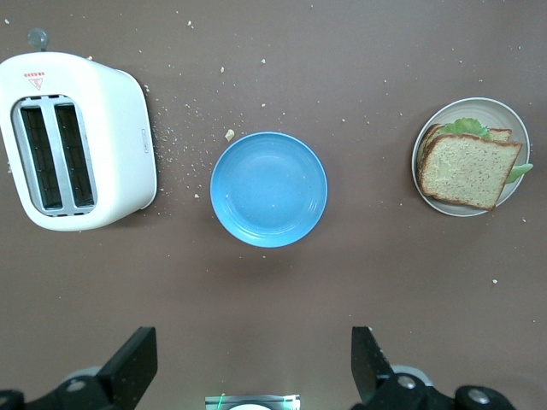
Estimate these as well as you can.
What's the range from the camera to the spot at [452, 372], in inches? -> 26.4in.
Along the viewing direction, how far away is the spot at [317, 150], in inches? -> 22.5in.
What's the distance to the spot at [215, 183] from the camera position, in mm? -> 558mm.
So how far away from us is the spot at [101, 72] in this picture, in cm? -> 42.2cm.
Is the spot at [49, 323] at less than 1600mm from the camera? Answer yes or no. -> Yes.
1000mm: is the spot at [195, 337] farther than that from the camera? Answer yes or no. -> No.
